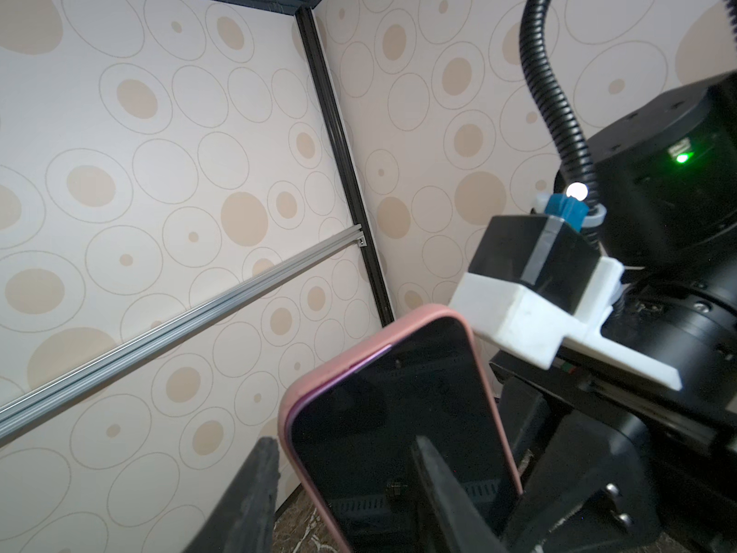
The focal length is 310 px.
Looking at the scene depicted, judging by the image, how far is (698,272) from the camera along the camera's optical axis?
16.9 cm

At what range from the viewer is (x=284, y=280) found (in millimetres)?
699

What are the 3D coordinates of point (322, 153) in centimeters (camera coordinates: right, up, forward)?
(-12.4, 30.0, 80.1)

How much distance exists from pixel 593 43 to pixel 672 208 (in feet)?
1.628

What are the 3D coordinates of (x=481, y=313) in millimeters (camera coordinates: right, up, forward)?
(41, -12, 117)

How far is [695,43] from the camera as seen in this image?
44.4 centimetres

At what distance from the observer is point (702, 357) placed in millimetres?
151

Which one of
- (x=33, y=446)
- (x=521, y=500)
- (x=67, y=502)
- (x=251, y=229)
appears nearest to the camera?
(x=521, y=500)

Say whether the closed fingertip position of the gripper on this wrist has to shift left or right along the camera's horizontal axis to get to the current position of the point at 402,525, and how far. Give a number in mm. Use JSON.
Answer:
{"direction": "right", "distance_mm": 22}

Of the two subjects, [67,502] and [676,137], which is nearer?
[676,137]

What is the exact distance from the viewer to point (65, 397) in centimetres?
38.5

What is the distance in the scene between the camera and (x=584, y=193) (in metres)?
0.132

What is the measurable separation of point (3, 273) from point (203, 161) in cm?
32.9

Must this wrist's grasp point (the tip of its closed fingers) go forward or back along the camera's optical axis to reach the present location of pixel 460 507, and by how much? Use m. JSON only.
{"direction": "back", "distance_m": 0.026}

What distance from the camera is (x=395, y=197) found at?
2.619 ft

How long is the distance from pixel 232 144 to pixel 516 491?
678 mm

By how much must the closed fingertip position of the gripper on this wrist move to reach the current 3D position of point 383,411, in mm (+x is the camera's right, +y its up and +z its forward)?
(14, 7, 15)

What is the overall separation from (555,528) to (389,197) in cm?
73.2

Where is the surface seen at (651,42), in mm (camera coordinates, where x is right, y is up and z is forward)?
(388, 303, 464)

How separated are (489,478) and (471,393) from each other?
1.55 inches

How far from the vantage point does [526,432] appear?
15.4 centimetres

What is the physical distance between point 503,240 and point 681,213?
3.84 inches

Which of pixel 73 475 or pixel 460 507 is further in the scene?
pixel 73 475

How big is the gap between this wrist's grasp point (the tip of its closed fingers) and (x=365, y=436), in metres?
0.016

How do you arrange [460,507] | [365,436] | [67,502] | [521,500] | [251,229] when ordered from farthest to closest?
[251,229]
[67,502]
[521,500]
[365,436]
[460,507]

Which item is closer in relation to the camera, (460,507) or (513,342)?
(460,507)

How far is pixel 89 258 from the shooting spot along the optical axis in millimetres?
434
